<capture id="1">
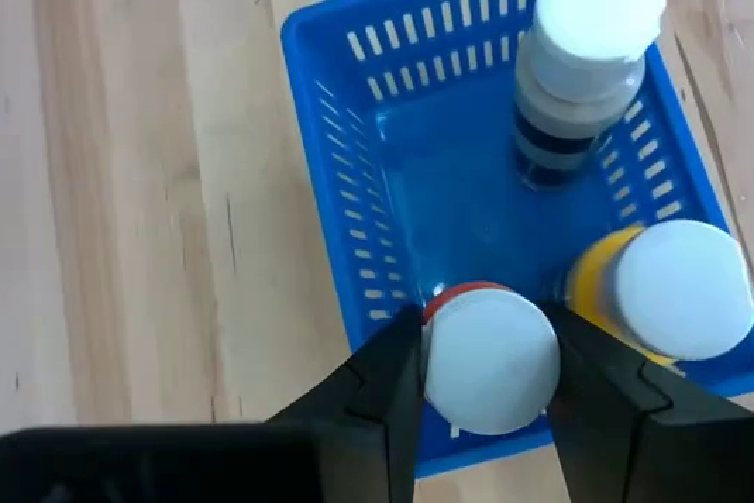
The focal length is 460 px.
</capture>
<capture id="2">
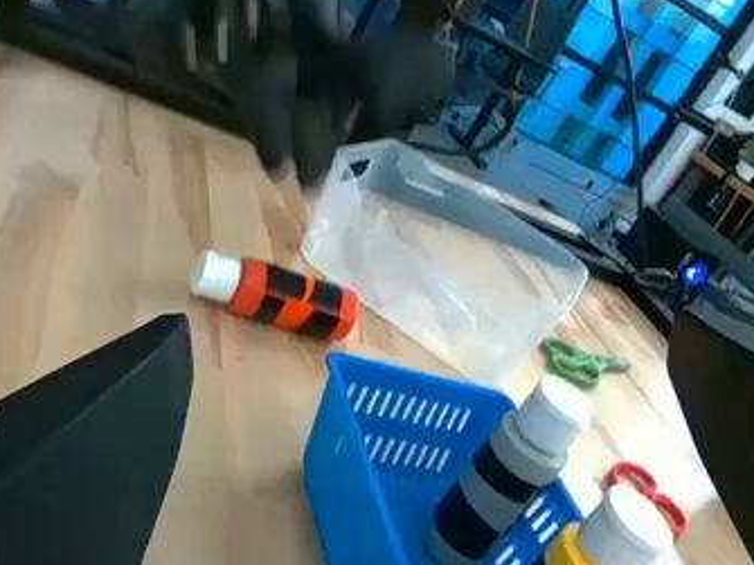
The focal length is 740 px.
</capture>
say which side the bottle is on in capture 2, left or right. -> Right
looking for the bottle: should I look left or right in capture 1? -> Right
